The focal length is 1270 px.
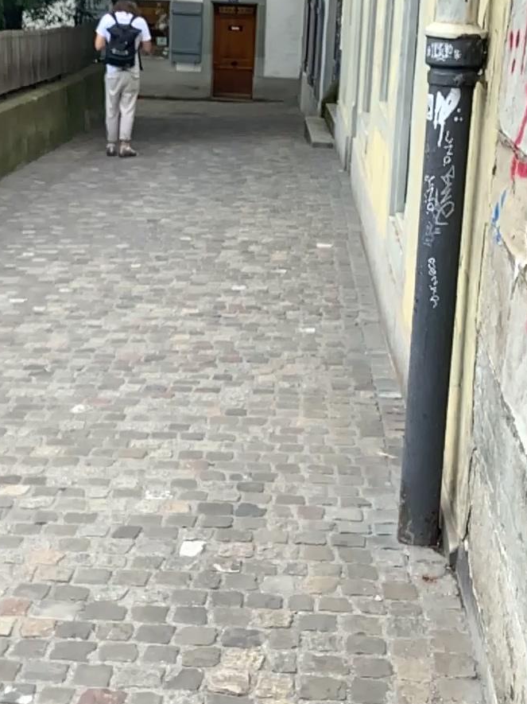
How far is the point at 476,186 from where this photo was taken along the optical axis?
303 centimetres

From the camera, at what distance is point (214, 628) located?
9.83 ft

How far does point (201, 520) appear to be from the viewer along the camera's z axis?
3.60m

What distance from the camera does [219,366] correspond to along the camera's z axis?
4.97 metres

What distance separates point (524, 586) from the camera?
7.97 feet

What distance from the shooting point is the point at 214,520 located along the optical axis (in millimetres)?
3608

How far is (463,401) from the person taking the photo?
307cm

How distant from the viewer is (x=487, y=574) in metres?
2.75

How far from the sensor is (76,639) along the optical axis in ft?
9.55
